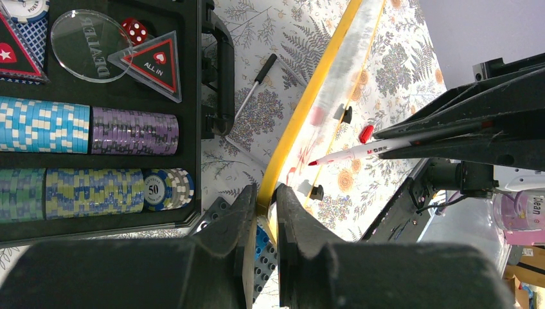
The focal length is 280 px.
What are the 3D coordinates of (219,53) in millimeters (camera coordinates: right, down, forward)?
(-66, -126, 335)

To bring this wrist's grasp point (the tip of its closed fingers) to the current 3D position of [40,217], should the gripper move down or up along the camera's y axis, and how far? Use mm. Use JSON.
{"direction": "down", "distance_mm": 26}

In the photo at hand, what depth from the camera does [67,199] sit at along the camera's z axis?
204 mm

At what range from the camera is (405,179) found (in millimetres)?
600

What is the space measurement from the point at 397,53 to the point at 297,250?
0.661m

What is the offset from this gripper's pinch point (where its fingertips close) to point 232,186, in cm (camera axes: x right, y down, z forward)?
(-5.1, 1.9, 21.0)

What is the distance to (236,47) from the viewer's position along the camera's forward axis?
1.227 feet

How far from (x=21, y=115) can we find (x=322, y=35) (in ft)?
1.392

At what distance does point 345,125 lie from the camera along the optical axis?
1.623ft

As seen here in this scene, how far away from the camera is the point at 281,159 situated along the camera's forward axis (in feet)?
0.412

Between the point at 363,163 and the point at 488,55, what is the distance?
51.8 centimetres

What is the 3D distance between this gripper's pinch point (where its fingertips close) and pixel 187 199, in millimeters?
144

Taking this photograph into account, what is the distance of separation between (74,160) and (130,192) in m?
0.049

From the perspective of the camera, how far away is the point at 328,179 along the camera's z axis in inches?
18.13

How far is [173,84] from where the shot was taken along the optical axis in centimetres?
27.3

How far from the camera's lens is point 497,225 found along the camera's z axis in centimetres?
90.1

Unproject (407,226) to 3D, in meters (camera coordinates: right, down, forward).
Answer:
(0.287, 0.149, 0.588)

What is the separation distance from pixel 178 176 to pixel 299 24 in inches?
12.65

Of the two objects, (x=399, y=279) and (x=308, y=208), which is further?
(x=308, y=208)

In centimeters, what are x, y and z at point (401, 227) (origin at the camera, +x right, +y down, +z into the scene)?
(26.7, 14.6, 57.5)

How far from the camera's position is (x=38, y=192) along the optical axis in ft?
0.639

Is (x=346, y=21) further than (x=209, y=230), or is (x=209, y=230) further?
(x=346, y=21)

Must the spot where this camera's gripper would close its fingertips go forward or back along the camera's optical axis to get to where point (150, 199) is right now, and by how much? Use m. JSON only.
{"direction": "forward", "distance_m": 0.105}

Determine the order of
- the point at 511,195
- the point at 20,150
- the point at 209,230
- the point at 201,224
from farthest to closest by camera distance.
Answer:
the point at 511,195
the point at 201,224
the point at 20,150
the point at 209,230

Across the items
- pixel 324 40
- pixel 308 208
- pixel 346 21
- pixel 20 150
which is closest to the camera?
pixel 346 21

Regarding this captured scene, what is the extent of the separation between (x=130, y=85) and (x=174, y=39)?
6.5cm

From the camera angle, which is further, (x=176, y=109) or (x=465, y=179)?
(x=465, y=179)
